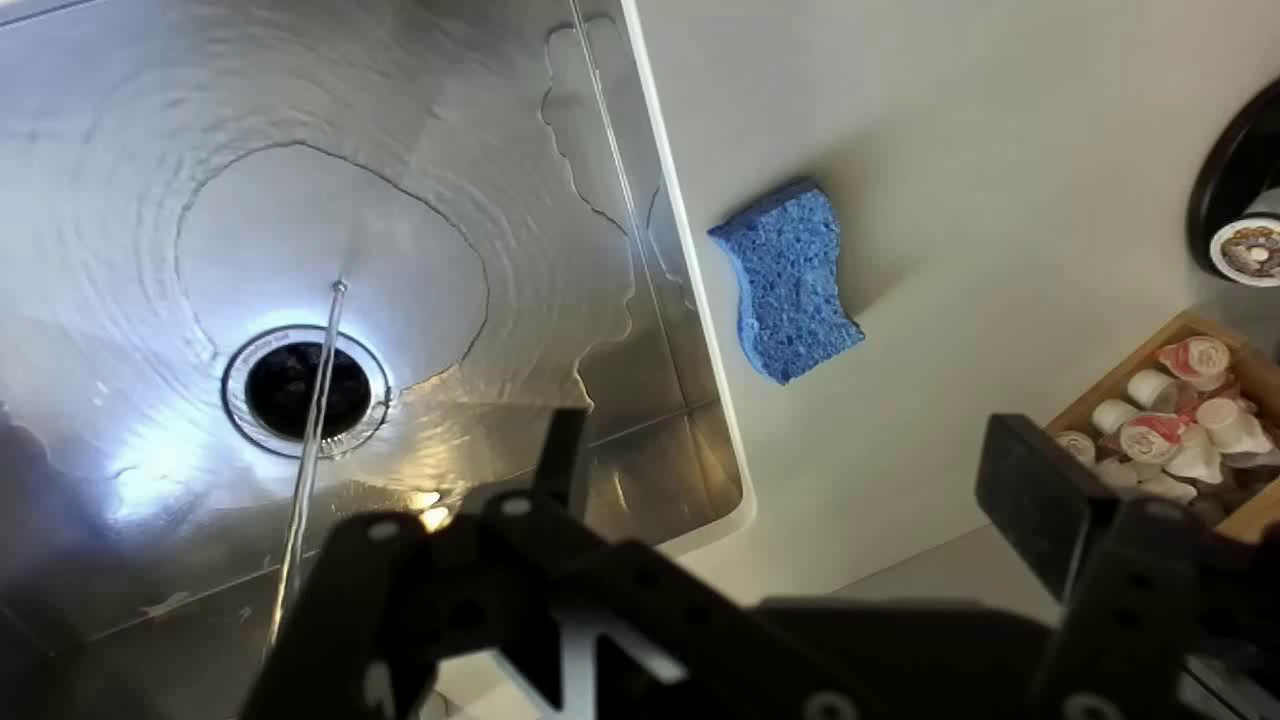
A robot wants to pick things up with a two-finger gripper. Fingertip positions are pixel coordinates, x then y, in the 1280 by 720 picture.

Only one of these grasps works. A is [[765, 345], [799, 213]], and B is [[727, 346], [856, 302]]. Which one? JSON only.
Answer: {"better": "B", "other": "too_narrow"}

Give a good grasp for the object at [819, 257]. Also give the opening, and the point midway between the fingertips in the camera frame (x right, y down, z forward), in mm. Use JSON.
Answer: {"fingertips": [[717, 310], [844, 254]], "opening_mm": 84, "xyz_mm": [80, -47, 434]}

